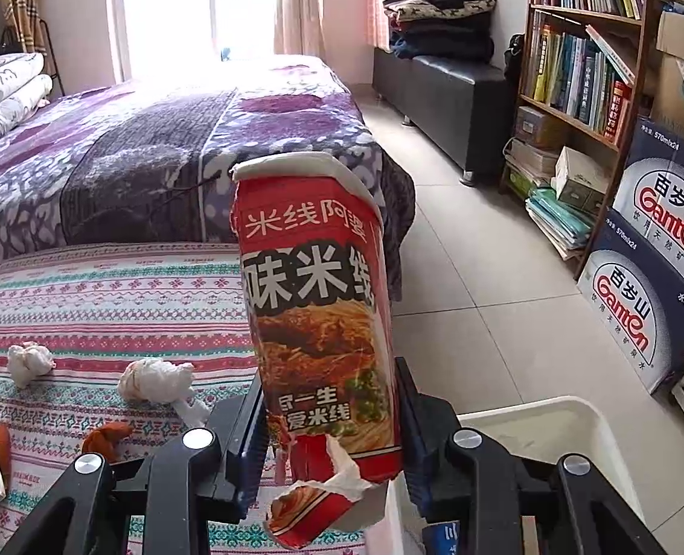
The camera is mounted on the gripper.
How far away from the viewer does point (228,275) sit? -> 0.435 m
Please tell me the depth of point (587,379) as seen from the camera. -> 0.612 m
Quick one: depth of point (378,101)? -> 2.133 m
